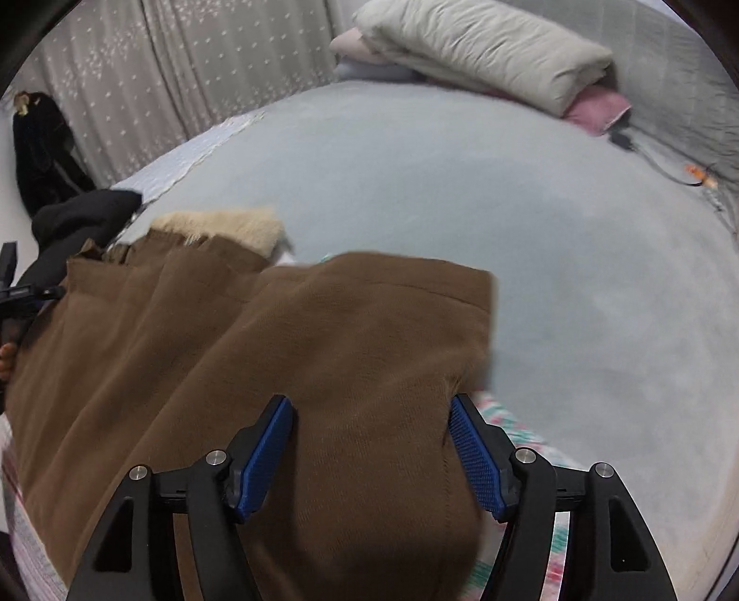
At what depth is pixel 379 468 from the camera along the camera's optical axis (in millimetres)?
101

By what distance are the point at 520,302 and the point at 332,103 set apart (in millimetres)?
829

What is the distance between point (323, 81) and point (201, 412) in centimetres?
242.9

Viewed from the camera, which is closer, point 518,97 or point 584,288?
point 584,288

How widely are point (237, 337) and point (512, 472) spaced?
144mm

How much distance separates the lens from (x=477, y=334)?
14.2cm

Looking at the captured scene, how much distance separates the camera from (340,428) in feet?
0.373

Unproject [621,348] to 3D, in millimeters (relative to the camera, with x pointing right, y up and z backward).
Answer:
(215, -37, -177)

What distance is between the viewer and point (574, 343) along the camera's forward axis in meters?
0.190

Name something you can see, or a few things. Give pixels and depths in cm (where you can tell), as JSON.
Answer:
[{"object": "folded beige duvet", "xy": [483, 43]}, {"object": "cable", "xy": [675, 180]}, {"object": "grey bed sheet", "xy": [512, 227], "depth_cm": 28.0}]

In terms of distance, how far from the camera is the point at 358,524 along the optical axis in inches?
3.41

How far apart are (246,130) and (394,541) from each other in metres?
0.943

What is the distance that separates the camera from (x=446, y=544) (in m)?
0.079

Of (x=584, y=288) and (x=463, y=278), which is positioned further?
(x=584, y=288)

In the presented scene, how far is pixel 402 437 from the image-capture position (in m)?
0.108

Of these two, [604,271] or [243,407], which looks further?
[604,271]

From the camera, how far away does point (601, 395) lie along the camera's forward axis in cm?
16.0

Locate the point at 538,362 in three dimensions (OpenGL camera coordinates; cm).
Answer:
(12.6, -4.4, -18.7)
